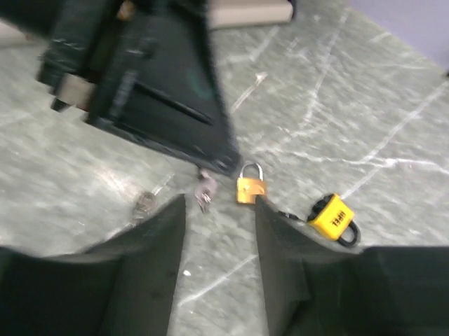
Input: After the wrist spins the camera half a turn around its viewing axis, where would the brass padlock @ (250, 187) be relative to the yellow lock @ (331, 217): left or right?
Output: right
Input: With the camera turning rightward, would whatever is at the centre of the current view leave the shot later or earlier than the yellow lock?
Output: earlier
